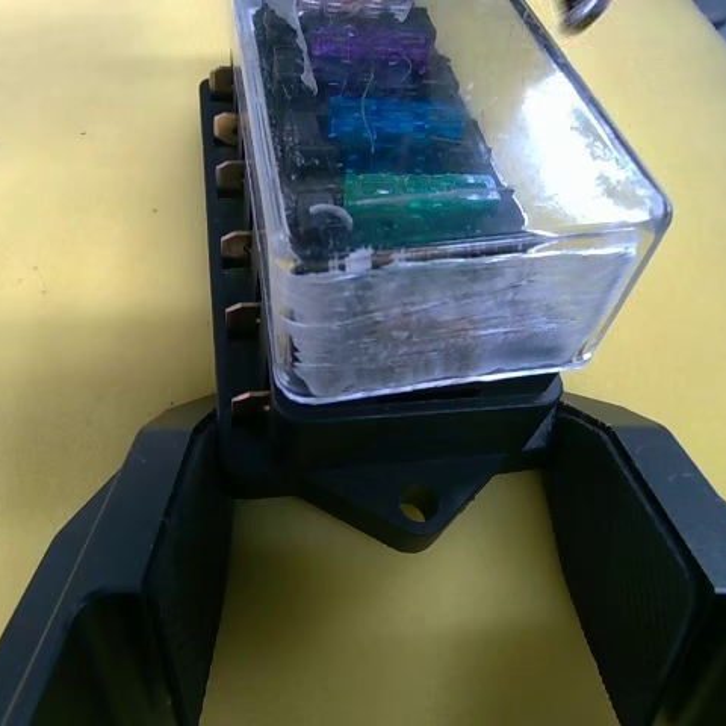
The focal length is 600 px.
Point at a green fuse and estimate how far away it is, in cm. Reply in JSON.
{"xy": [397, 210], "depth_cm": 6.8}
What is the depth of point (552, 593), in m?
0.090
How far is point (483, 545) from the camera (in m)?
0.093
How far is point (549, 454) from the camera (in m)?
0.087
